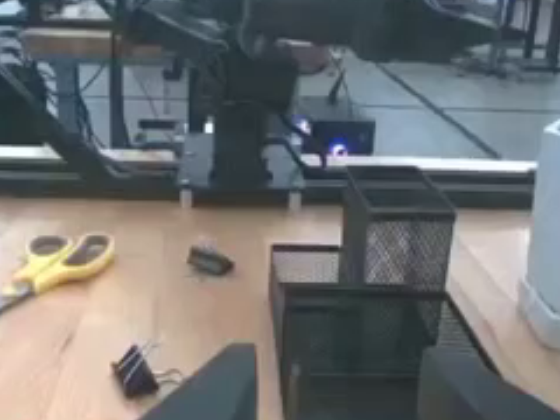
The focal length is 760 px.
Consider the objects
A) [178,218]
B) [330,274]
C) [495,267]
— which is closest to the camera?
[330,274]

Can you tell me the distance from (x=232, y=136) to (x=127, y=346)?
12.24 inches

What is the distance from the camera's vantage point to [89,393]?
0.433m

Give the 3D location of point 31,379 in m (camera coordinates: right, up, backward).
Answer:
(-0.150, -0.102, -0.445)

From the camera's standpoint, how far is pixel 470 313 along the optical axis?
0.569 meters

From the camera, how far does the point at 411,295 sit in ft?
1.511

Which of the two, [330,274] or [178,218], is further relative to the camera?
[178,218]

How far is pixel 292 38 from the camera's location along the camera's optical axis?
65.6 cm

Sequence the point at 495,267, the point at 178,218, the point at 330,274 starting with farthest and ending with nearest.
the point at 178,218 → the point at 495,267 → the point at 330,274

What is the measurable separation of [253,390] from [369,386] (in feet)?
1.226

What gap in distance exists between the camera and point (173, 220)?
28.61 inches

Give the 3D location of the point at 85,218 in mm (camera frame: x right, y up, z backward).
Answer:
(-186, -9, -718)

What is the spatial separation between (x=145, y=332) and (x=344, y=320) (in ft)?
0.463

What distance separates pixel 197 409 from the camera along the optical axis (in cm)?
8.1

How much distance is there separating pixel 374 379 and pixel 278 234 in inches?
10.48

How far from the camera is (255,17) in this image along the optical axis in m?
0.657

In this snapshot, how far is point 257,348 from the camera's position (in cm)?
49.9

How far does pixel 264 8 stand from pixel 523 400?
60.0 cm

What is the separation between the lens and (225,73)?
0.714 m

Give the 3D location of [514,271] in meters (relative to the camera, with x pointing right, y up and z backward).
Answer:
(0.204, -0.055, -0.654)

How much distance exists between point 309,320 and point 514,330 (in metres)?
0.181

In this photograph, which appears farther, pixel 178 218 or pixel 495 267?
pixel 178 218
